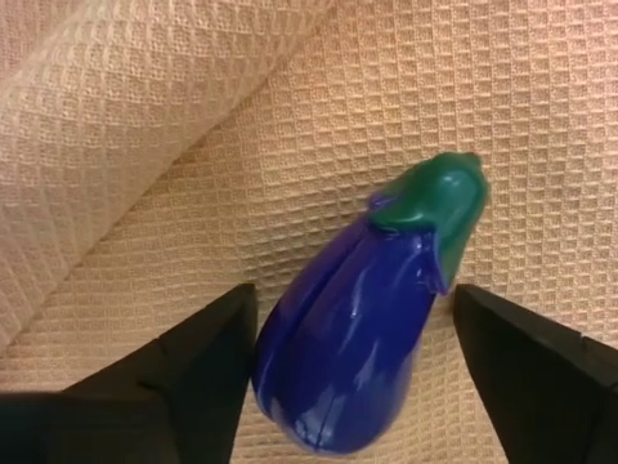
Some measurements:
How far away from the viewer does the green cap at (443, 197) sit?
8.5 cm
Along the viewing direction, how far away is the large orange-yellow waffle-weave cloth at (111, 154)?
8.3 cm
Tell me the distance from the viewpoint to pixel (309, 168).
10.5 cm
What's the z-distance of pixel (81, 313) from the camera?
11.4 cm
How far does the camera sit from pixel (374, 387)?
8.5 cm
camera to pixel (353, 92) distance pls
10.1 cm
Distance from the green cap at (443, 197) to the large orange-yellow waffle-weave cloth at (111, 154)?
6.7 cm
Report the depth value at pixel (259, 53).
8.3 cm
